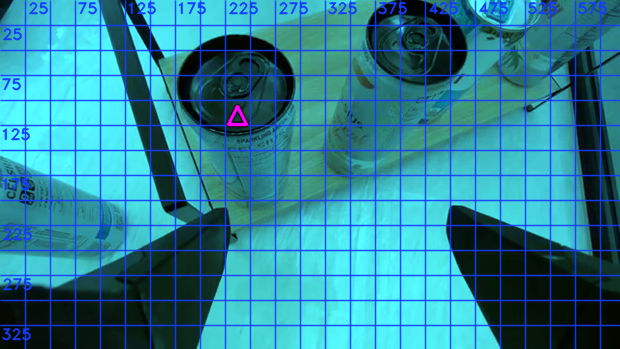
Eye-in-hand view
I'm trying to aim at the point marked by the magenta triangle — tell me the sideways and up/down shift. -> 4.3 centimeters left, 3.1 centimeters up
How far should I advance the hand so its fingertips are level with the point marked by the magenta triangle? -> Approx. 4.7 centimeters
